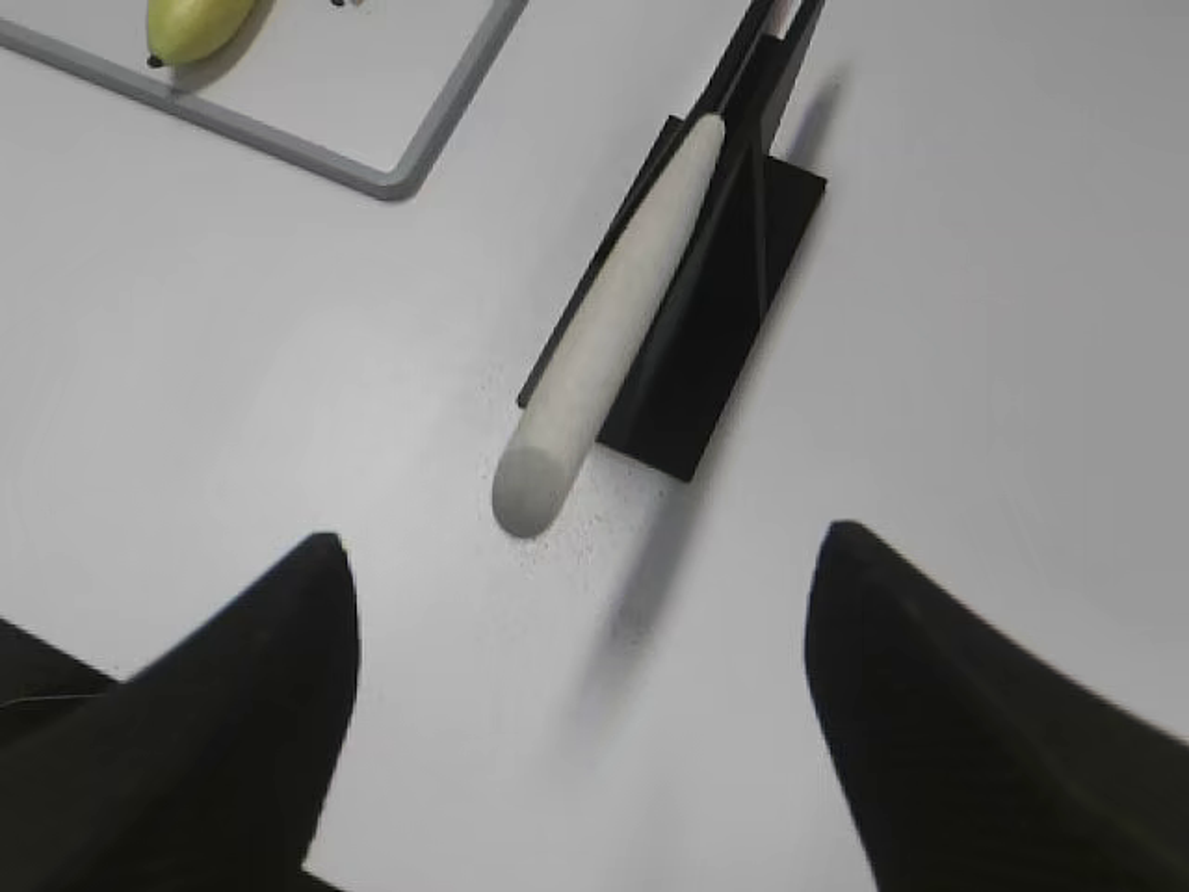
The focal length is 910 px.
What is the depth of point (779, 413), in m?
0.379
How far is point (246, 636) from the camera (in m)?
0.090
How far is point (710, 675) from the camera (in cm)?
34.6
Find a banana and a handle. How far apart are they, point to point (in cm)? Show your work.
Banana: pixel (188, 28), depth ≈ 39.2 cm
Handle: pixel (591, 361), depth ≈ 22.5 cm
Offset in the image plane ≈ 23.0 cm
Depth offset = 39.2 - 22.5 = 16.7 cm
Total distance = √(offset in the image plane² + depth offset²) = √(23.0² + 16.7²) = 28.4 cm
